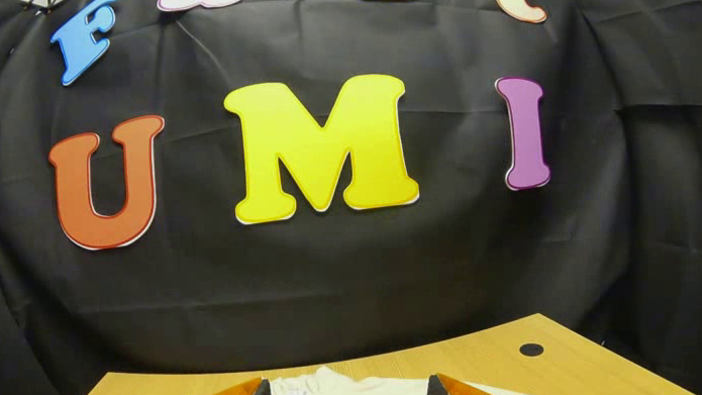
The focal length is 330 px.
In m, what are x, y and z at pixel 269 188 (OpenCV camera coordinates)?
(-0.140, -0.020, 0.544)

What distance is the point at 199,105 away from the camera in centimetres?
53.9

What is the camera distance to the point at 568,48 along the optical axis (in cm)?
60.3

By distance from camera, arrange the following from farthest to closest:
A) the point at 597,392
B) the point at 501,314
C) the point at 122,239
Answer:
the point at 501,314
the point at 122,239
the point at 597,392

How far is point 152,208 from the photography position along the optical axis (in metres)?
0.519

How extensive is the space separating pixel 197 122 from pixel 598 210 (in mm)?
920

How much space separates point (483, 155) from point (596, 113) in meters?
0.396

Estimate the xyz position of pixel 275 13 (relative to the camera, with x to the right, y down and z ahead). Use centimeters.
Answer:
(-15.5, -44.7, 56.5)

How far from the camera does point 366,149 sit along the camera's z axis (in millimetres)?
561

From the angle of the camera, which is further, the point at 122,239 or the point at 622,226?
the point at 622,226

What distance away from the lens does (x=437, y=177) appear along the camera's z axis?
58.0 cm

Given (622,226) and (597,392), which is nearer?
(597,392)

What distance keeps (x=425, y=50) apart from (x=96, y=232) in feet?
2.550

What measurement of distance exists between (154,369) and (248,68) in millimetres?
719

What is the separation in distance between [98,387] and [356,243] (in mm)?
645

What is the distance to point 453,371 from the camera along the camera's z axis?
47.5 cm

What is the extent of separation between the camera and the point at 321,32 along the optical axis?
57.4 cm

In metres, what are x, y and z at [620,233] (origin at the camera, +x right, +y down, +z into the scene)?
(0.720, 0.072, 0.639)

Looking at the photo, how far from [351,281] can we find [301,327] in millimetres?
140

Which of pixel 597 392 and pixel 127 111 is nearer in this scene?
pixel 597 392

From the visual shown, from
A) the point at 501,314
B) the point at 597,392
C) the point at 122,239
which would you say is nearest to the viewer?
the point at 597,392

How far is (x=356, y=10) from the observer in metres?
0.589

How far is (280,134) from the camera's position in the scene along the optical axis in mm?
547
